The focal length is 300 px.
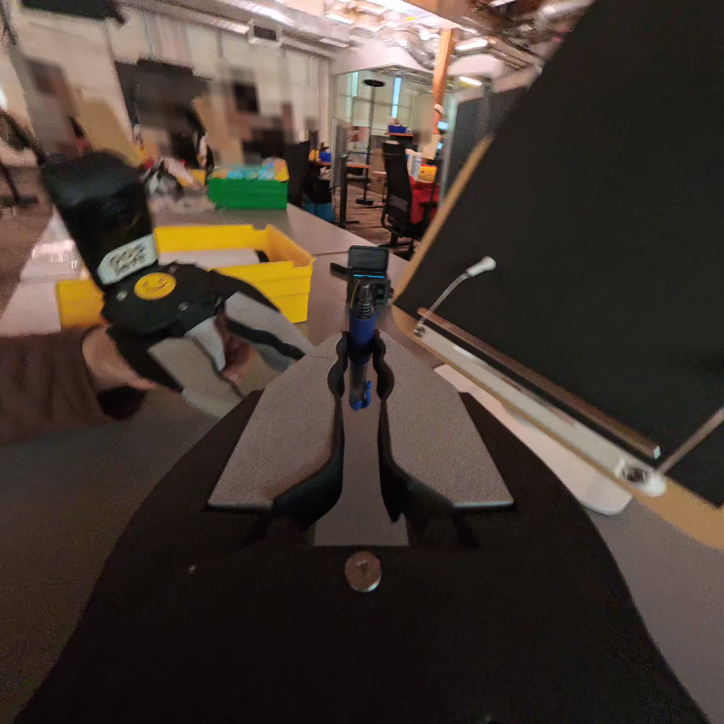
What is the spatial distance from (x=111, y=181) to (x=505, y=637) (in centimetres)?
23.6

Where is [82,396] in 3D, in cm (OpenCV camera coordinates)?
(-24.5, 3.0, 26.7)

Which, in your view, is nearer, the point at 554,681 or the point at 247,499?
the point at 554,681

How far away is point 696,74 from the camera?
0.222 m

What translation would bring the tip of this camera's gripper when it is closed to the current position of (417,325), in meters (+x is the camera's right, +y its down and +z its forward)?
(0.056, -0.022, 0.154)

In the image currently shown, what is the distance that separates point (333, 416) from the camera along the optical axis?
0.086 metres

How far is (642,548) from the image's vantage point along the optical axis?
243mm

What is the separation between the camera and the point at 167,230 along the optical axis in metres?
0.490

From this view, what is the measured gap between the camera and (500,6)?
4862mm

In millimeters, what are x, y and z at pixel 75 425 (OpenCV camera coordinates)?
(-266, 59, 281)

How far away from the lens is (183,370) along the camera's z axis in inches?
7.57

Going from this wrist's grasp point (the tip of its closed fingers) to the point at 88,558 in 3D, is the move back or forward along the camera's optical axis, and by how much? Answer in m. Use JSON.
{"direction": "forward", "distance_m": 0.047}

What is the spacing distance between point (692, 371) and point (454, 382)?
0.717ft

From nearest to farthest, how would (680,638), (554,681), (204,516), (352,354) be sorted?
1. (554,681)
2. (204,516)
3. (352,354)
4. (680,638)

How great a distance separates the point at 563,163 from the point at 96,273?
37.4cm

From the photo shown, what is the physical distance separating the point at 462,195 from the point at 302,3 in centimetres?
706.9

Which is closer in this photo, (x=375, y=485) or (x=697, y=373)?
(x=697, y=373)

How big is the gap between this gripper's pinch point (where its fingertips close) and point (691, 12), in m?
0.373

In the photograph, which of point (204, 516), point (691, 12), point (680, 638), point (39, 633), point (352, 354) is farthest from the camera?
point (691, 12)

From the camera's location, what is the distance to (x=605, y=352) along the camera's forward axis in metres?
0.220

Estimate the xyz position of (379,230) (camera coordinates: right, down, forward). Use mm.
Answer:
(256, -1887, 4349)

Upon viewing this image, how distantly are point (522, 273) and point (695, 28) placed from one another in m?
0.212

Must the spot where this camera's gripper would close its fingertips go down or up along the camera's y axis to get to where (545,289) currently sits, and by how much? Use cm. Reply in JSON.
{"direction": "up", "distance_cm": 4.6}

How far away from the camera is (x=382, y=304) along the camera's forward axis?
56.6 centimetres

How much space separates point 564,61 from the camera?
0.286m
